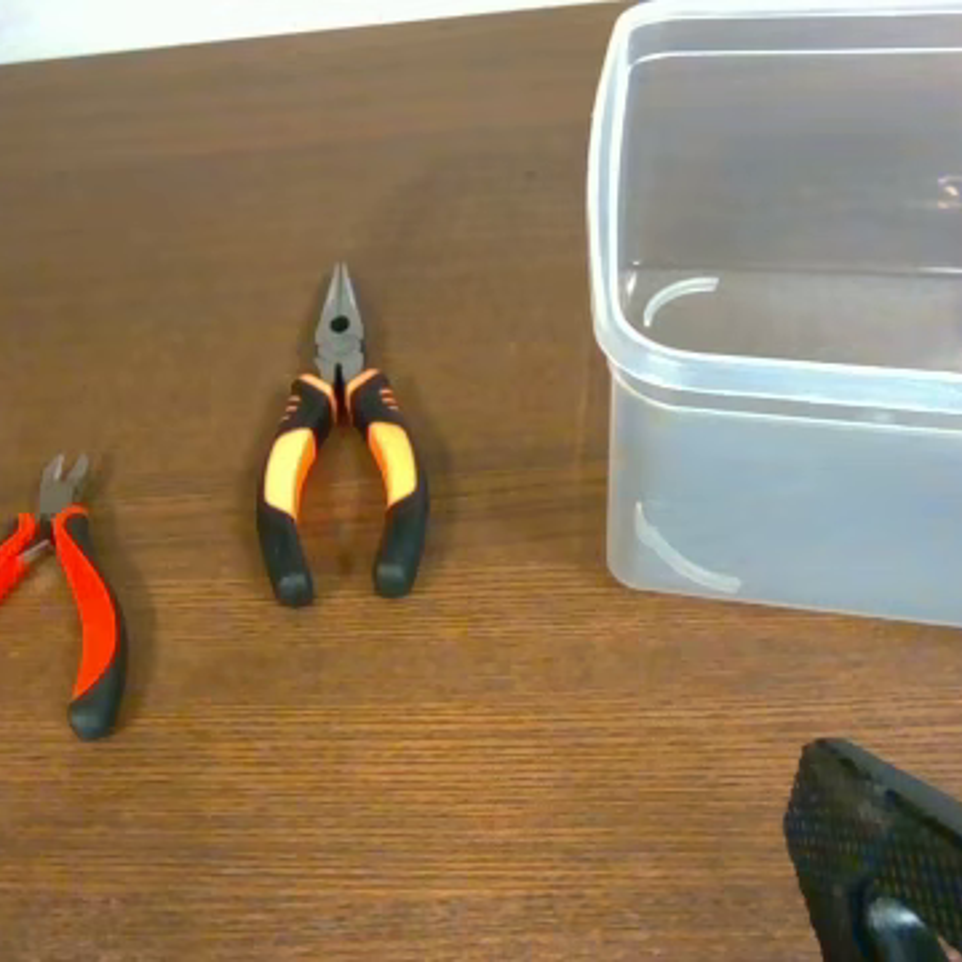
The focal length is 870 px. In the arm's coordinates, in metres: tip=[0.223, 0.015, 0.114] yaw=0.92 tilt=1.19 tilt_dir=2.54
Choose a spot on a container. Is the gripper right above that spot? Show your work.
Container: at (901, 183)
Going straight down, the gripper lands: below the image
Offset right in the image ≈ 0.182 m
Offset up in the image ≈ 0.258 m
Image right, in the arm's axes = (cos(yaw), sin(yaw)) = (cos(0.92), sin(0.92)) = (0.606, 0.796)
Image up, in the arm's axes = (-sin(yaw), cos(yaw)) = (-0.796, 0.606)
Move = offset right × image right + offset up × image up = 0.182 × (0.606, 0.796) + 0.258 × (-0.796, 0.606) = (-0.095, 0.301) m
New position = tip + move = (0.223, 0.015) + (-0.095, 0.301) = (0.128, 0.316) m
Distance to move = √((-0.095)² + 0.301²) = 0.316 m
Lined up (within 0.02 m)? 0.316 ≥ 0.02, so no
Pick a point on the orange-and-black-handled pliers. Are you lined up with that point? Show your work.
Orange-and-black-handled pliers: at (57, 525)
Going straight down, the gripper lands: below the image
Offset right in the image ≈ -0.118 m
Offset up in the image ≈ 0.139 m
Image right, in the arm's axes = (cos(yaw), sin(yaw)) = (cos(0.92), sin(0.92)) = (0.606, 0.796)
Image up, in the arm's axes = (-sin(yaw), cos(yaw)) = (-0.796, 0.606)
Move = offset right × image right + offset up × image up = -0.118 × (0.606, 0.796) + 0.139 × (-0.796, 0.606) = (-0.182, -0.010) m
New position = tip + move = (0.223, 0.015) + (-0.182, -0.010) = (0.041, 0.005) m
Distance to move = √((-0.182)² + (-0.010)²) = 0.182 m
Lined up (within 0.02 m)? 0.182 ≥ 0.02, so no
